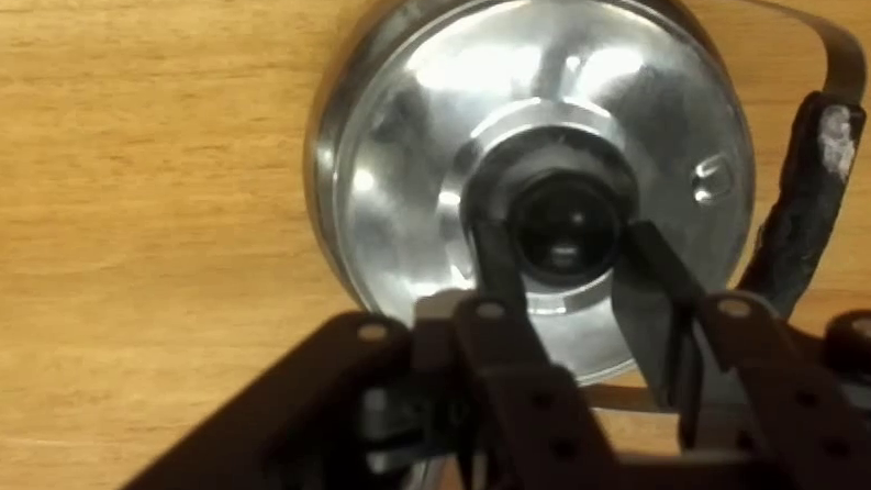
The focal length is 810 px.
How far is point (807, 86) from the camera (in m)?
0.261
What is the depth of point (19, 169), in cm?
25.4
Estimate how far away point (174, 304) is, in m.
0.272
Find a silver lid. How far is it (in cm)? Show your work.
Location: (517, 44)
Opposite edges: (308, 149), (737, 102)
Size in pixels = √((737 − 308)² + (149 − 102)²) = 432 px
Physical size ≈ 9.6 cm
Distance from the camera = focal length × physical size / size in pixels = 810 × 9.6 / 432 = 18.0 cm
